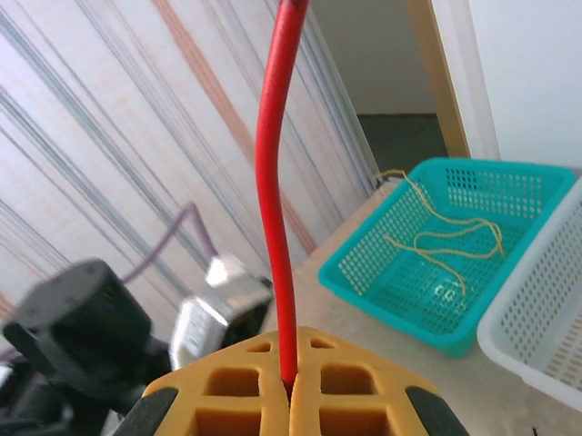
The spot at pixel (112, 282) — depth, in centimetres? approx. 22.5 cm
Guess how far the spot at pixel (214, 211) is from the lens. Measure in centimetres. approx. 75.8 cm
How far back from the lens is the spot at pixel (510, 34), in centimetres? approx. 55.7 cm
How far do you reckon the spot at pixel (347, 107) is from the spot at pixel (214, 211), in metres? approx. 0.399 m
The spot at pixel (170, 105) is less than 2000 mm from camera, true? yes
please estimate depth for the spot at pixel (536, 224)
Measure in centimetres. approx. 48.0 cm
